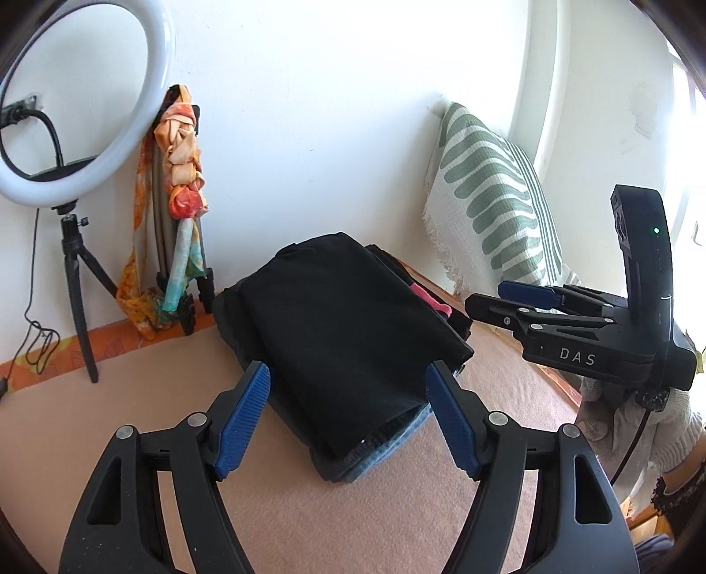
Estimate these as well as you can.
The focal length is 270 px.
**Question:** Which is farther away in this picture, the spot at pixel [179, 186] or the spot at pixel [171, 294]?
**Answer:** the spot at pixel [171, 294]

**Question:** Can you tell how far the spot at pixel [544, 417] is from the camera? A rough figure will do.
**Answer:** 31 cm

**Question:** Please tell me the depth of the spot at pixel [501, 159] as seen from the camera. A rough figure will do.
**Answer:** 50 cm

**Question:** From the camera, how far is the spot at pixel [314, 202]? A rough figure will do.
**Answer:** 45 cm

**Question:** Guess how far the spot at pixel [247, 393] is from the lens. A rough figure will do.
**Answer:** 9 cm

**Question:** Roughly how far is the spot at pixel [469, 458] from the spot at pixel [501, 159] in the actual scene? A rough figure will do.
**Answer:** 64 cm

